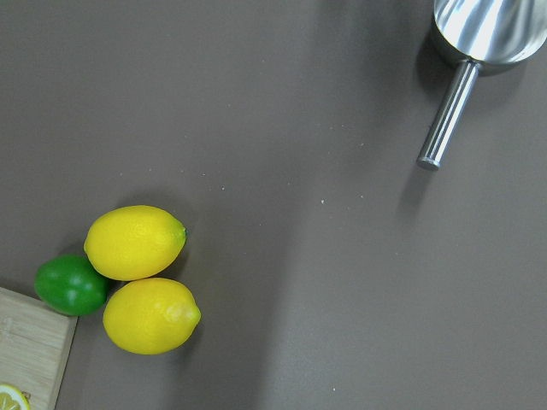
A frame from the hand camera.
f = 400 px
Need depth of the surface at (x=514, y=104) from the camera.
35.6 cm.

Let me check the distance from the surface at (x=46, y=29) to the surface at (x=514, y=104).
47.1 cm.

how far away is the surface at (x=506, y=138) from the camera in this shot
35.6 cm.

